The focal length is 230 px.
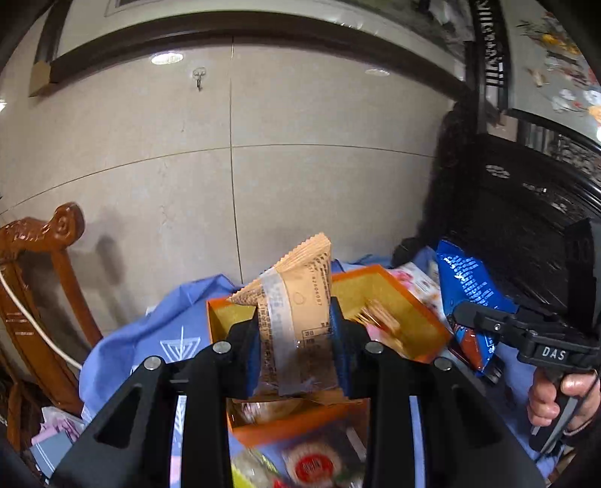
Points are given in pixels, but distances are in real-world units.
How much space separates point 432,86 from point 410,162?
0.237m

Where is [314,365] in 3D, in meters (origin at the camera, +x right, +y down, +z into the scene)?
(0.008, 0.058, 0.103)

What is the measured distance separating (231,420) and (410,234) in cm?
65.2

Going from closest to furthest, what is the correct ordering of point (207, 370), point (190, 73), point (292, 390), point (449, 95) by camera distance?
point (207, 370), point (292, 390), point (190, 73), point (449, 95)

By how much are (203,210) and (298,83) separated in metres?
0.298

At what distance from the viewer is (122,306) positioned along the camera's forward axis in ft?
1.423

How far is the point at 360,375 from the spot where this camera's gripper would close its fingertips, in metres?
0.066

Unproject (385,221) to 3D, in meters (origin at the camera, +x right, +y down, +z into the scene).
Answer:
(0.231, -0.069, 0.577)

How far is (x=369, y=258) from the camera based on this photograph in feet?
1.993

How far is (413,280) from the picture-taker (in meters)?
0.452

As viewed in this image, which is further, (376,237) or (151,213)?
(376,237)

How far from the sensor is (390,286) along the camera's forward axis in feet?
1.374

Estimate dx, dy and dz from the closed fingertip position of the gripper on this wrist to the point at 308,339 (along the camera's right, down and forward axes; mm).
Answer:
(5, 8, -28)

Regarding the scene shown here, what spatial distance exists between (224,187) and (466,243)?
0.621 metres

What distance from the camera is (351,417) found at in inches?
10.51

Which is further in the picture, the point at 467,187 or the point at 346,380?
the point at 467,187

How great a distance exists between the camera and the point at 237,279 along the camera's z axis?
20.14 inches

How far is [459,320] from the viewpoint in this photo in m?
0.137

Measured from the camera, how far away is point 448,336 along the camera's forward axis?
0.281m

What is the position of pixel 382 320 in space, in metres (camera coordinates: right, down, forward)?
(0.160, 0.136, 0.397)

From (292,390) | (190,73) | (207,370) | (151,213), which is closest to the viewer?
(207,370)

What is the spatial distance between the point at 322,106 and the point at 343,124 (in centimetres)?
5.9

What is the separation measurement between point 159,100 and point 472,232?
76.8 centimetres

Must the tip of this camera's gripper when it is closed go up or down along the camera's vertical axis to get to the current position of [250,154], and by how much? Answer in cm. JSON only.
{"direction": "up", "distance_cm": 20.2}

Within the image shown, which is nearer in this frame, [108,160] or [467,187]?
[108,160]

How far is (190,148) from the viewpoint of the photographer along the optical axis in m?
0.344

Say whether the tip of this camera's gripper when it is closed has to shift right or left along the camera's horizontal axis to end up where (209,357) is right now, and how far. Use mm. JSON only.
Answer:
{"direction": "left", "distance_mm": 31}
